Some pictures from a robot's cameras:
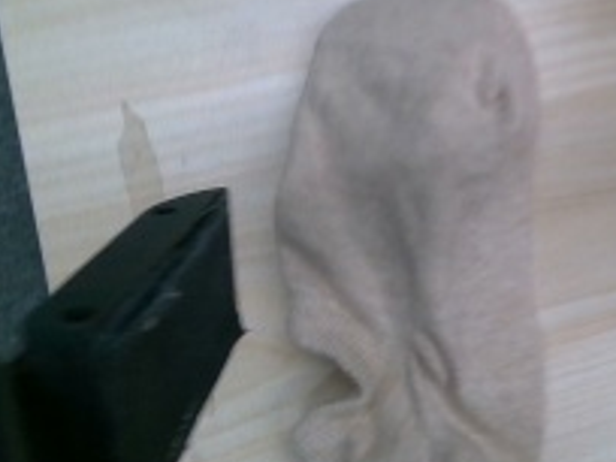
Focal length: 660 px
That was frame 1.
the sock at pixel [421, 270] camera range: 18.0 centimetres
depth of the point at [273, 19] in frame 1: 19.8 centimetres
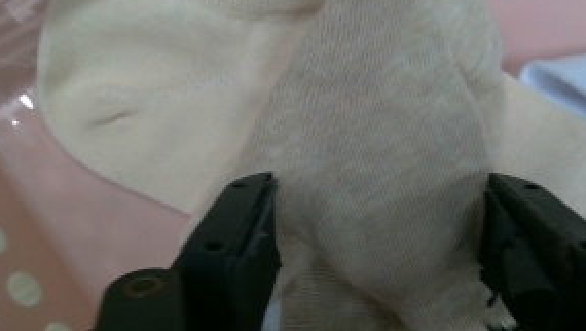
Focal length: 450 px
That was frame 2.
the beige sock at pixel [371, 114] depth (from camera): 9.6 centimetres
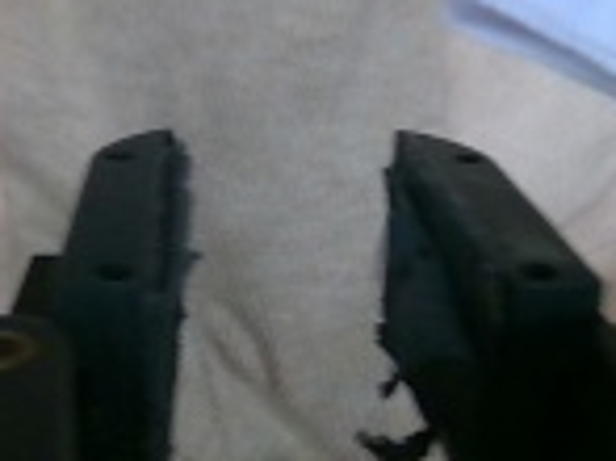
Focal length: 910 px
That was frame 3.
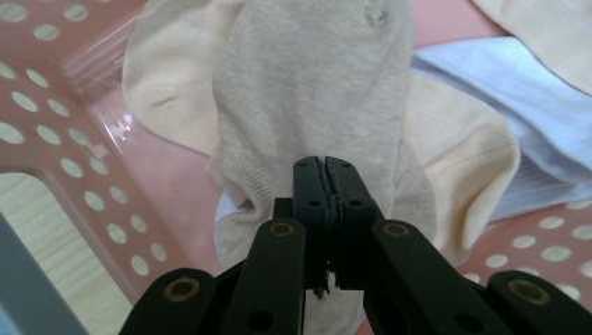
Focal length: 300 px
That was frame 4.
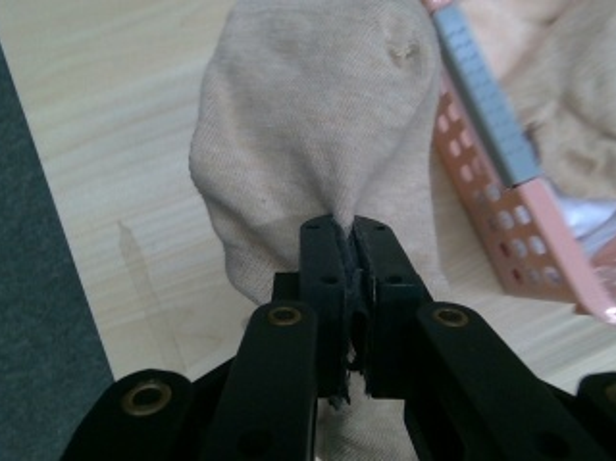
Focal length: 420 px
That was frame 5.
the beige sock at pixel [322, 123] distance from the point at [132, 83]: 18.1 centimetres
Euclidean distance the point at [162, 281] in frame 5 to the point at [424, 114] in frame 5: 16.8 centimetres
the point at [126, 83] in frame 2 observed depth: 12.7 centimetres
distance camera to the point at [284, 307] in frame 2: 10.8 centimetres
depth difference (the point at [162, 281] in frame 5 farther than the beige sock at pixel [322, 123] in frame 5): 11.8 centimetres
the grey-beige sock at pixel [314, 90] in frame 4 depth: 11.5 centimetres
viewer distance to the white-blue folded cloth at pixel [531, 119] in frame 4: 12.2 centimetres
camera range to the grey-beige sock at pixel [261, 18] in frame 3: 15.1 centimetres
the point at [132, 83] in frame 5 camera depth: 24.5 centimetres
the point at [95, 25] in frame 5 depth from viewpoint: 24.9 centimetres
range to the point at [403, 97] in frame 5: 11.7 centimetres
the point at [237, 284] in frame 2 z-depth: 7.0 centimetres
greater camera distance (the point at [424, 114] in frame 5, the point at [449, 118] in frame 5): The point at [449, 118] in frame 5
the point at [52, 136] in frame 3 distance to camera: 15.2 centimetres
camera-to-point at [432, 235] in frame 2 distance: 8.4 centimetres
